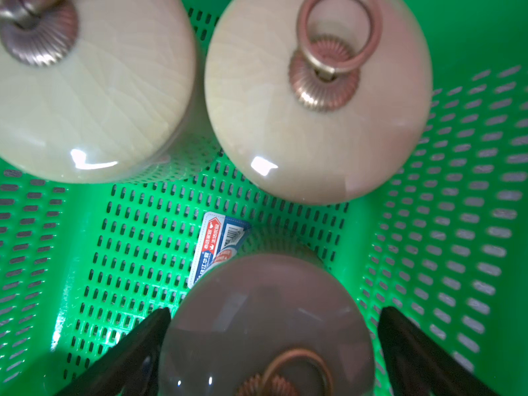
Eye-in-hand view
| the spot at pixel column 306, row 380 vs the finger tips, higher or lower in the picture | lower |
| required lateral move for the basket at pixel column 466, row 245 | right |
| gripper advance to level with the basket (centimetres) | 2 |
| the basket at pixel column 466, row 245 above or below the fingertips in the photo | above |
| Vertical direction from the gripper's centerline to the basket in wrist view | up |
